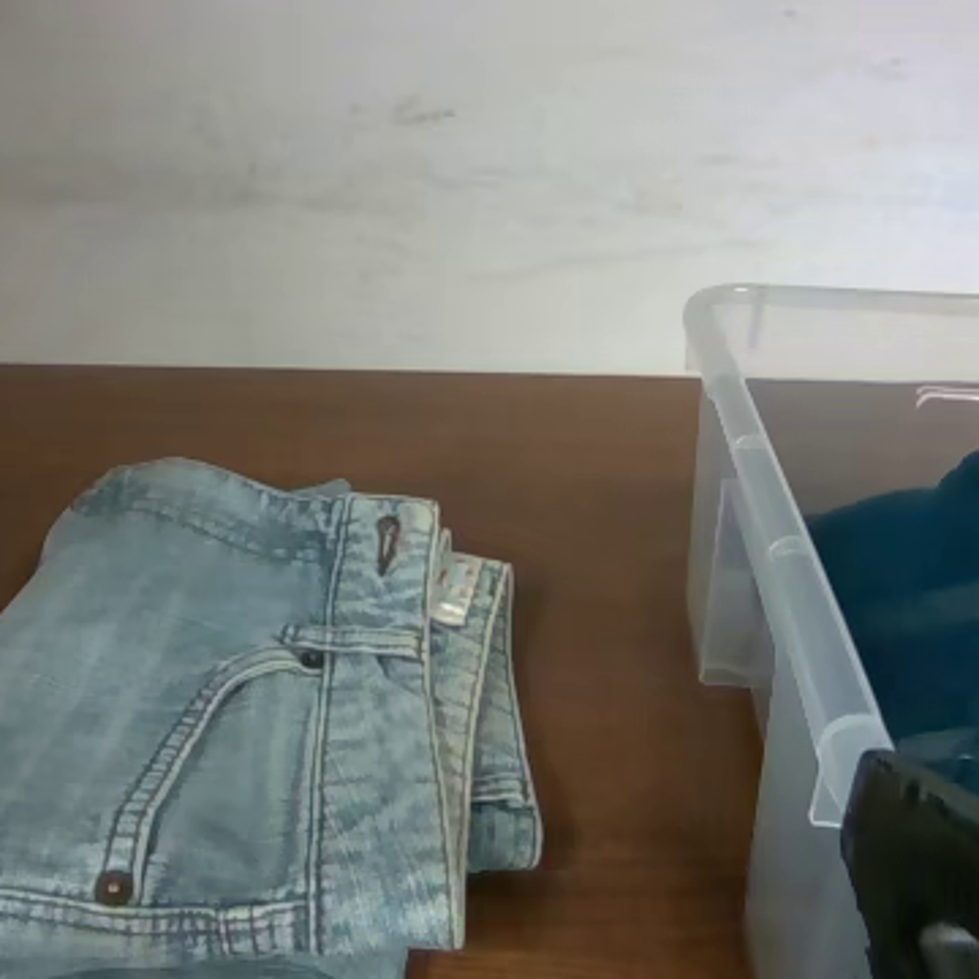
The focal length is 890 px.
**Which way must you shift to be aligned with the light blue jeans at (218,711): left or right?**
left

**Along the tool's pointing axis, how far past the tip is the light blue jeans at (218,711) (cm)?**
around 16.4 cm

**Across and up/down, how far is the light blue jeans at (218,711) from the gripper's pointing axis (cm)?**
6.9 cm left, 12.5 cm down

